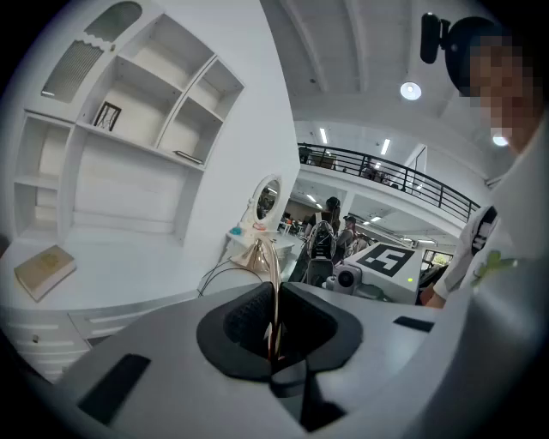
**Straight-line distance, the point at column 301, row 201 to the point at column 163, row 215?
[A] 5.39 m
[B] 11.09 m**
A

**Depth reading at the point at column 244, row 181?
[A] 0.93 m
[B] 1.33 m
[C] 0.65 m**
B

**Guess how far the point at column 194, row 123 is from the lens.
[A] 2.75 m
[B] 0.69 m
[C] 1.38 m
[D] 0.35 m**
B

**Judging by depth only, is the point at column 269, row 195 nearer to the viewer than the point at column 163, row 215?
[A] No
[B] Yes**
A

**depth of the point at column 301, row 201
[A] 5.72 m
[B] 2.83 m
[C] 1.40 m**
A

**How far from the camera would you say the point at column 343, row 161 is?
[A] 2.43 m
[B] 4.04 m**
B

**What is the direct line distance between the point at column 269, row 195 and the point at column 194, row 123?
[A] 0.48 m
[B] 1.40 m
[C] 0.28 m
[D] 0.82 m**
B

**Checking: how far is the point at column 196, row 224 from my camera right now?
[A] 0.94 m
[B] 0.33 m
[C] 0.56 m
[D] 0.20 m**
A

